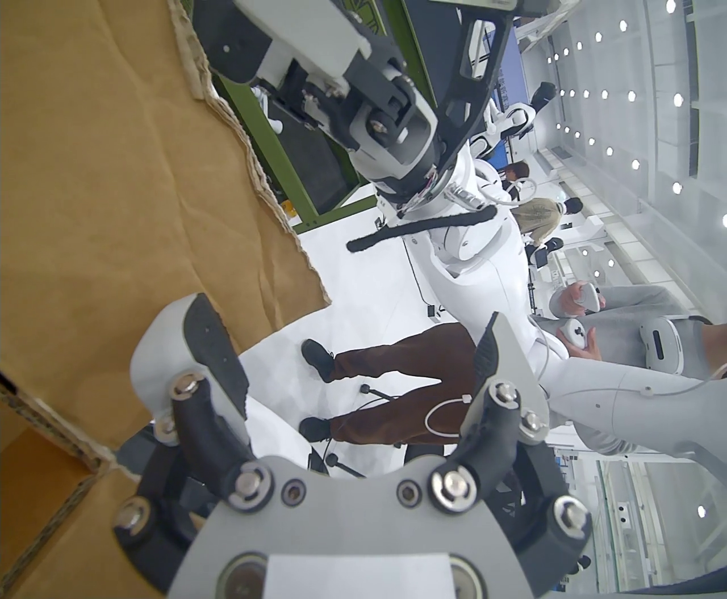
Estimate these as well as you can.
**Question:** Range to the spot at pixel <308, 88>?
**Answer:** The depth is 0.125 m.

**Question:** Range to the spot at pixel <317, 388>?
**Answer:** The depth is 1.348 m.

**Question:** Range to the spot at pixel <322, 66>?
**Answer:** The depth is 0.110 m.

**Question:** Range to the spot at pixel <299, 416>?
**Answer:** The depth is 1.225 m.

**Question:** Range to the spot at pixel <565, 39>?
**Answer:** The depth is 4.579 m.

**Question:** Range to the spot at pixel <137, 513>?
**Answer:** The depth is 0.063 m.

